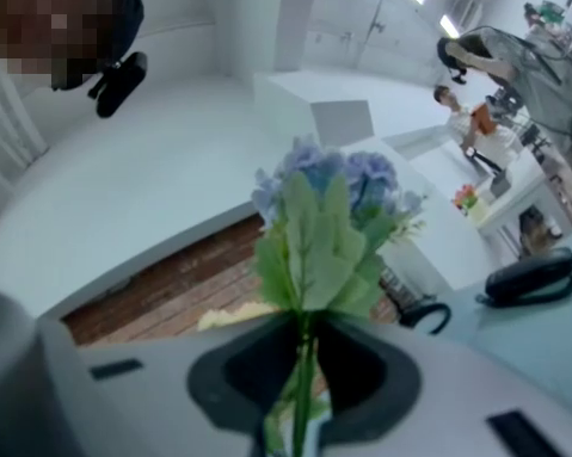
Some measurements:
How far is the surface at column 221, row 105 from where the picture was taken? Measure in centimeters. About 101.4 centimeters
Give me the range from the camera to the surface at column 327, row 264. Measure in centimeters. About 9.7 centimeters
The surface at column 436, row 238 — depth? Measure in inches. About 21.3 inches
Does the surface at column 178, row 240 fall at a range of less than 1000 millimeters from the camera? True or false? True
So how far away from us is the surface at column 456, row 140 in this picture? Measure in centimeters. About 122.0 centimeters
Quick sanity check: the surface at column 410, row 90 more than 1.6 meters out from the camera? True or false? True
